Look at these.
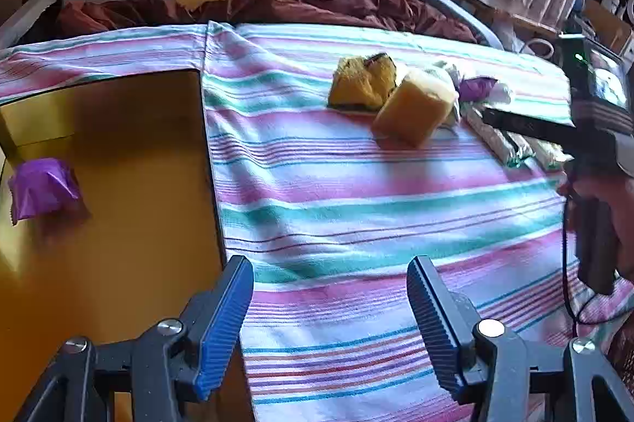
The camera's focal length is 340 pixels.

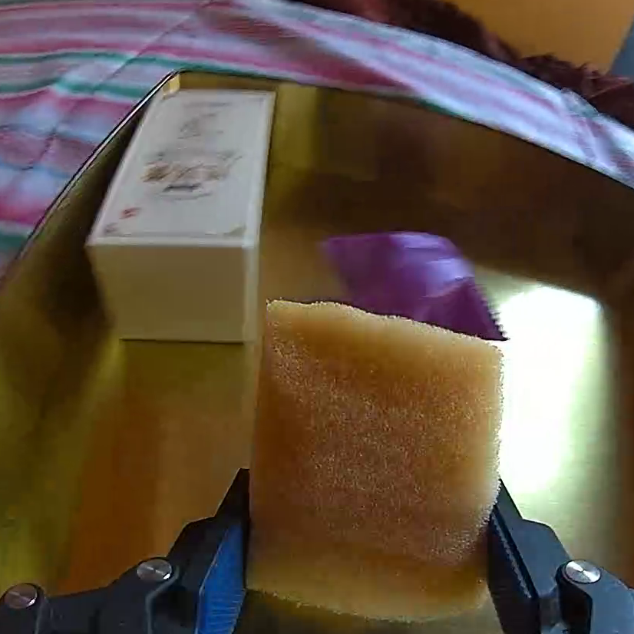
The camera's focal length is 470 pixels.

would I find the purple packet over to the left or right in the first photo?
left
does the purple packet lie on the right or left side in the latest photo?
right
